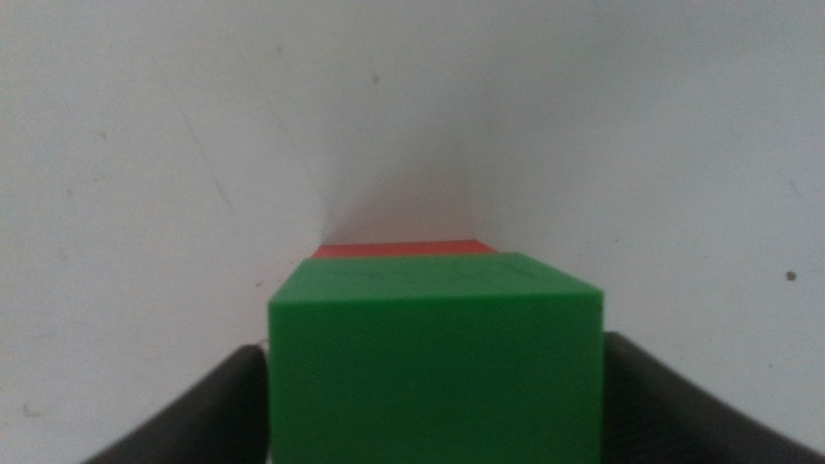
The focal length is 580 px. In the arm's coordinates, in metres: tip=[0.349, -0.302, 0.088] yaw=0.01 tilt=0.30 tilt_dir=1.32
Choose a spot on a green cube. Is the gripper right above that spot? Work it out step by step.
Green cube: at (437, 355)
Going straight down, the gripper lands at: (437, 375)
Gap right in the image ≈ -0.002 m
Gap up in the image ≈ 0.014 m
Image right, in the arm's axes = (cos(yaw), sin(yaw)) = (cos(0.01), sin(0.01)) = (1.000, 0.010)
Image up, in the arm's axes = (-sin(yaw), cos(yaw)) = (-0.010, 1.000)
Move = gap right × image right + gap up × image up = -0.002 × (1.000, 0.010) + 0.014 × (-0.010, 1.000) = (-0.002, 0.014) m
Goal = tip + move = (0.349, -0.302) + (-0.002, 0.014) = (0.347, -0.288) m
Length of the move = √((-0.002)² + 0.014²) = 0.014 m
Lined up (within 0.02 m)? 0.014 < 0.02, so yes
